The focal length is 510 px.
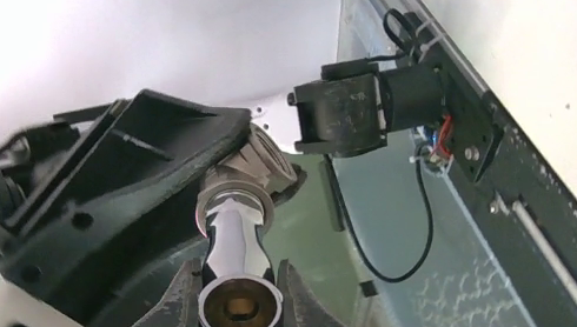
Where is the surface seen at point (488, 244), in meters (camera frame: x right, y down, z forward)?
(0.190, 0.078, 0.496)

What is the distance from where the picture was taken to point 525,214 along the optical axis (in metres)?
0.435

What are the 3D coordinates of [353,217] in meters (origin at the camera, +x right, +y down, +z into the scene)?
(0.119, 0.101, 0.947)

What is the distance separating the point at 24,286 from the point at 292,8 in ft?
2.195

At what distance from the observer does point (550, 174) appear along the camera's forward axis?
401mm

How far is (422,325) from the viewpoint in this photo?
2.305 feet

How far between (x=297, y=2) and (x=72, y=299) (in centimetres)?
65.3

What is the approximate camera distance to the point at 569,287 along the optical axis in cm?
39.7

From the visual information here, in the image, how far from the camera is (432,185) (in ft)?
1.954

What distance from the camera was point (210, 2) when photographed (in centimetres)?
74.5

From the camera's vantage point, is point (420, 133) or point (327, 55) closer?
point (420, 133)

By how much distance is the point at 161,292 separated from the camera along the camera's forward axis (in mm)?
215

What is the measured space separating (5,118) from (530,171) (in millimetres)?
749

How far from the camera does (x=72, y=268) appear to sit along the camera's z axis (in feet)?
0.657

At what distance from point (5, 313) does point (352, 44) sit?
657 mm

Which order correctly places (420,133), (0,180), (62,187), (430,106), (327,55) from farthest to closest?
(327,55) > (420,133) > (430,106) > (0,180) > (62,187)

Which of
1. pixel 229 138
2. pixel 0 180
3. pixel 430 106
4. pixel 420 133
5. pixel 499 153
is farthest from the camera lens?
pixel 420 133

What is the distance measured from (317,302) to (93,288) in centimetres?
14.6

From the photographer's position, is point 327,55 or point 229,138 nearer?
point 229,138

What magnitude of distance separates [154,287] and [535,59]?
0.331 m

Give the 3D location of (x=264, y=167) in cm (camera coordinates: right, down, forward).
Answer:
(-0.9, 0.2, 18.5)

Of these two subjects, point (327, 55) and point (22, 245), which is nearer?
point (22, 245)

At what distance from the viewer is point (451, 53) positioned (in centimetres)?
50.6
